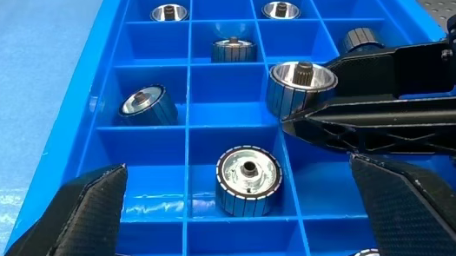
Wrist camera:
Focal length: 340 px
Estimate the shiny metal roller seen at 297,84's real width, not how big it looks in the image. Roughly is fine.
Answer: 4 centimetres
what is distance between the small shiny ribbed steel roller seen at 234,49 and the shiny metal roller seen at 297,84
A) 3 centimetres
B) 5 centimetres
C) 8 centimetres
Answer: C
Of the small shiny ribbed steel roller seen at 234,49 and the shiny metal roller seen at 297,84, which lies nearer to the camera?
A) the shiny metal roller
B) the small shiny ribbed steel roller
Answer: A
